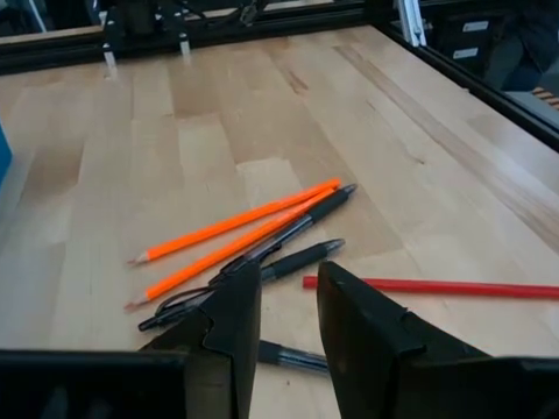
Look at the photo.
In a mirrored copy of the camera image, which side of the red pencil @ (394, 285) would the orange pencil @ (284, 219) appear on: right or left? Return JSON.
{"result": "right"}
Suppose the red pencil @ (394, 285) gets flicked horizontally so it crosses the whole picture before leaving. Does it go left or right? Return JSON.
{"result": "left"}
